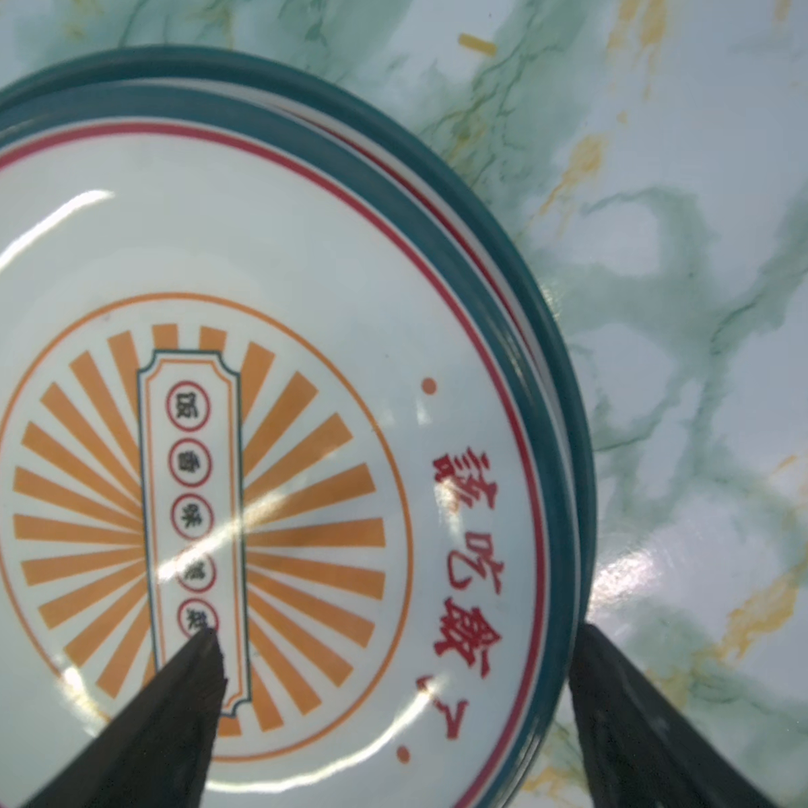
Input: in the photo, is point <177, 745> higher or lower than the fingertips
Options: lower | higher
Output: lower
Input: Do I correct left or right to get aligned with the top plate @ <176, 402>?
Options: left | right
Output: left
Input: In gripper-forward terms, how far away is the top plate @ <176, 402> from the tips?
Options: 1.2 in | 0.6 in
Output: 1.2 in
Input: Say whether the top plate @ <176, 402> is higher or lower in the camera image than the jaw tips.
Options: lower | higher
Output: higher
